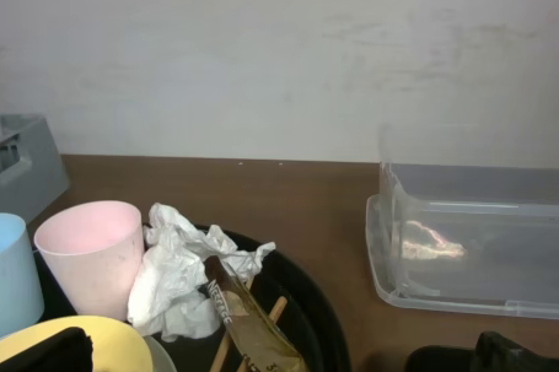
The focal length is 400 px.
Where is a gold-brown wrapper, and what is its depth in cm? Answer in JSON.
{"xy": [273, 357], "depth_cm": 26.6}
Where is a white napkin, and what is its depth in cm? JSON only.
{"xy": [168, 308], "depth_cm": 31.2}
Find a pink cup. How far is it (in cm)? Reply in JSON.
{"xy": [90, 237], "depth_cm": 33.6}
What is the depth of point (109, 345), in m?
0.26
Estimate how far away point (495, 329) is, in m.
0.32
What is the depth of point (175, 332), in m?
0.31
